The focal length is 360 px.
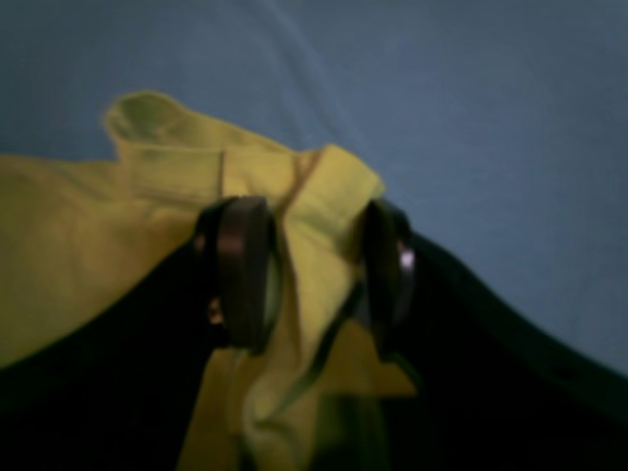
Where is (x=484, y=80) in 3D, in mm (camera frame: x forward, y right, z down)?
(97, 46, -42)

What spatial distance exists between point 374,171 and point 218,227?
1.90 inches

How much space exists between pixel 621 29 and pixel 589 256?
0.180 ft

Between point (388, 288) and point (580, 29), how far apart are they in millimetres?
80

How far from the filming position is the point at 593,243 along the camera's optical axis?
0.090m

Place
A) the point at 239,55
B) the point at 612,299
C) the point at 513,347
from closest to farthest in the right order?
the point at 513,347 → the point at 612,299 → the point at 239,55

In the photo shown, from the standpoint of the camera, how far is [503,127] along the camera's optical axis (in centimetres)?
9.6

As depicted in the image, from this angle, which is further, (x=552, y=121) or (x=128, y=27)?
(x=128, y=27)

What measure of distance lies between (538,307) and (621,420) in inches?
2.22

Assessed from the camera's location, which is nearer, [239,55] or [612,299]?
[612,299]

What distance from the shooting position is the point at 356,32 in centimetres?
11.1

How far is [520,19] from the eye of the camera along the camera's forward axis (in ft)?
0.304

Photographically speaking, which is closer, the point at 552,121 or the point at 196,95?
the point at 552,121

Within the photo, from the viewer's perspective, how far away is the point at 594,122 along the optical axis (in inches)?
3.45

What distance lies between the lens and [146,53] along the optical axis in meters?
0.150

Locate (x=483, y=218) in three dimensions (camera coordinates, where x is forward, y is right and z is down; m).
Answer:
(0.100, 0.047, -0.005)

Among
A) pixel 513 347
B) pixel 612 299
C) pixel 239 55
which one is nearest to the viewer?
pixel 513 347

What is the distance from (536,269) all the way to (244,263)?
7.6 centimetres

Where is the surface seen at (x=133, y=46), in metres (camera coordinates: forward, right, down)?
(0.153, -0.077, -0.081)

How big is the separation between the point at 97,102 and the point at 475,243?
17.2cm

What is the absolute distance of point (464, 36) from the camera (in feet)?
0.323

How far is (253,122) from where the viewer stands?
0.125 m

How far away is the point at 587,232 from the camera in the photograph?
0.090 metres
